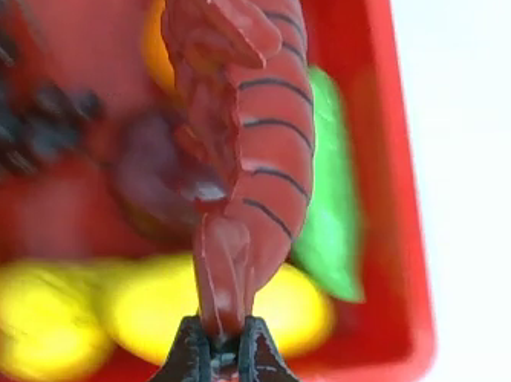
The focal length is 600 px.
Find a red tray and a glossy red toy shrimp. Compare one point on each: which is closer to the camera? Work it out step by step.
Red tray: pixel (87, 2), depth: about 34.7 cm
Glossy red toy shrimp: pixel (234, 32), depth: about 14.4 cm
Depths: 14.4 < 34.7
Answer: glossy red toy shrimp
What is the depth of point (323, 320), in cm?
30.9
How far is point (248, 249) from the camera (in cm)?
13.7
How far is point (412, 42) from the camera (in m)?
0.372
